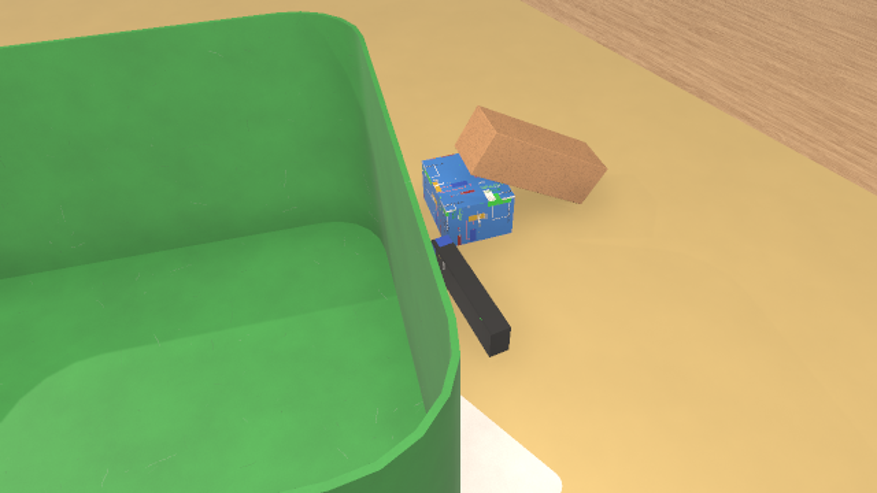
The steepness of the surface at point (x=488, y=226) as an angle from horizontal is 90°.
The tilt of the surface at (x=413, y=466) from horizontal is 90°.
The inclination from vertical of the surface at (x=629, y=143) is 90°.
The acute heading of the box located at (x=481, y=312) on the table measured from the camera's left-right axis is 66°.
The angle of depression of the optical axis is 45°.
